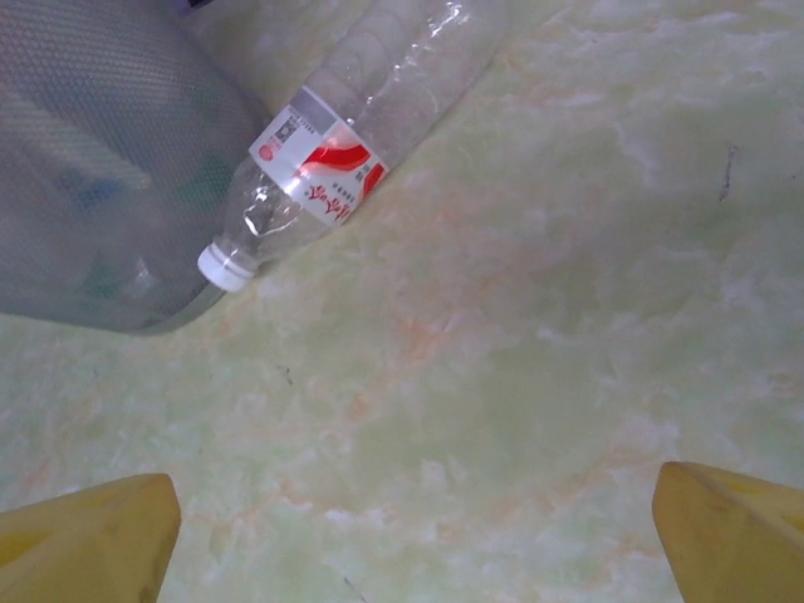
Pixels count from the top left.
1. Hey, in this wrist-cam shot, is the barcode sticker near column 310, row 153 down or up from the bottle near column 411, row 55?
down
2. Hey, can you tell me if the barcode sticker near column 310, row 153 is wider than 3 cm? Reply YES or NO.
YES
